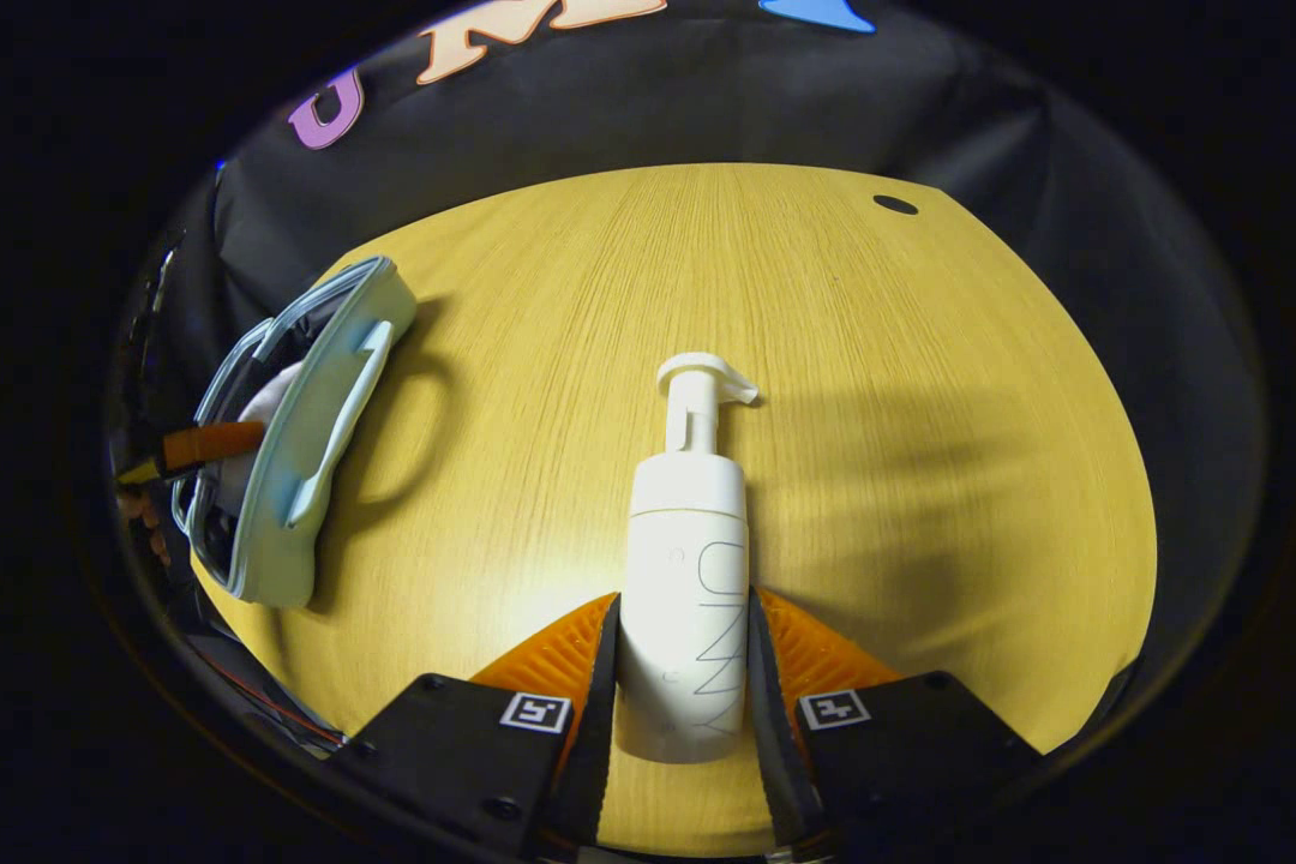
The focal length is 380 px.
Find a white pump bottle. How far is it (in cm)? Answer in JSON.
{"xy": [687, 575], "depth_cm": 11.8}
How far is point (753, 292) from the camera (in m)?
0.224
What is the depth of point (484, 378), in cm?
21.1
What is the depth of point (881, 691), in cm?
6.3
